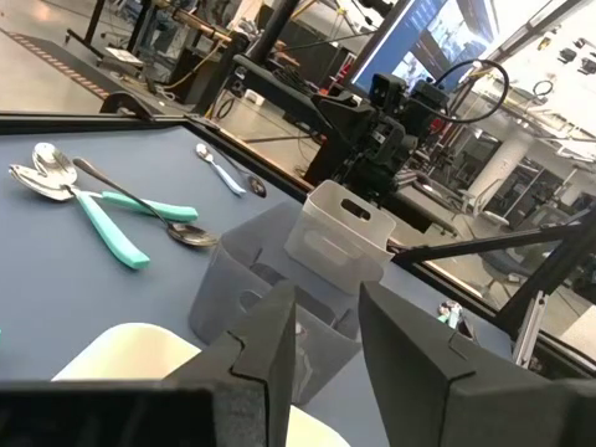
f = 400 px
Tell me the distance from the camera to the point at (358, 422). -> Roughly 33.7 cm.
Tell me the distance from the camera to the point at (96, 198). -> Roughly 41.3 cm.
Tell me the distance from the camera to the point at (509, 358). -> Roughly 65.1 cm.
